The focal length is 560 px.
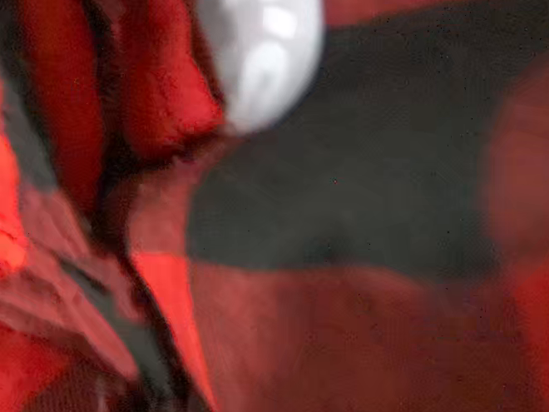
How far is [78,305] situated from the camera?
0.104 meters

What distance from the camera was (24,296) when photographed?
0.118 metres

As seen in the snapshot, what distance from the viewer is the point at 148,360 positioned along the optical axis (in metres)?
0.094

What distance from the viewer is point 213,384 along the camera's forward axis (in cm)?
8.4

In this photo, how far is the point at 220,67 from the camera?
0.087 metres

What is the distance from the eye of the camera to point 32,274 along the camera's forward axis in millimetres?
116
